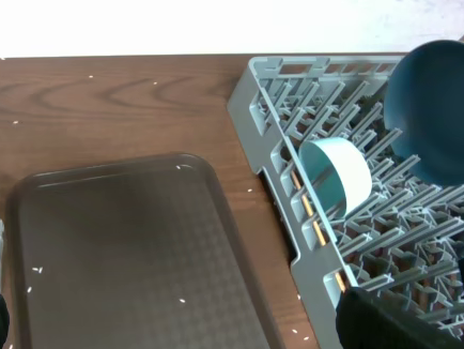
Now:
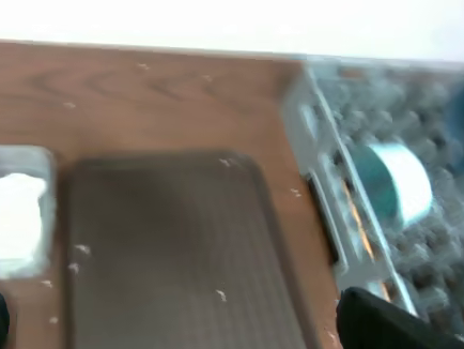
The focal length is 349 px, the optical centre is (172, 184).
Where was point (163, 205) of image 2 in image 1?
[117, 216]
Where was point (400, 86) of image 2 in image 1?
[343, 79]
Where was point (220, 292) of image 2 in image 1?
[181, 300]
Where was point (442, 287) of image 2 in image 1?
[392, 269]
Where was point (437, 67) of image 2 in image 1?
[374, 59]
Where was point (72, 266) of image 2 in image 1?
[27, 290]
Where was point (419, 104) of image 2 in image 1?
[362, 95]
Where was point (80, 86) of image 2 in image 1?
[25, 101]
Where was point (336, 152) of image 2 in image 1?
[283, 149]
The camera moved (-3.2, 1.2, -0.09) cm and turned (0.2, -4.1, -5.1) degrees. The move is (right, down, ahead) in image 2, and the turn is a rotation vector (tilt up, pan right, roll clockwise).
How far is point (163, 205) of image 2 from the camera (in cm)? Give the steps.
Match in image 1: (117, 216)
Lens distortion: small
Corrected for the turn = (117, 216) rotated by (-0.2, 4.1, 5.1) degrees = (140, 213)
Shift in x = 140 - 163 = -23 px
Pixels from centre = 140 - 172 = -32 px
Depth = (focal length * move right - pixels from centre * move ahead) / shift = (349 * (-3.2) - (-32) * (-0.09)) / (-23) = (-1116.8 - 2.88) / (-23) = -1119.68 / (-23) = 48.7 cm
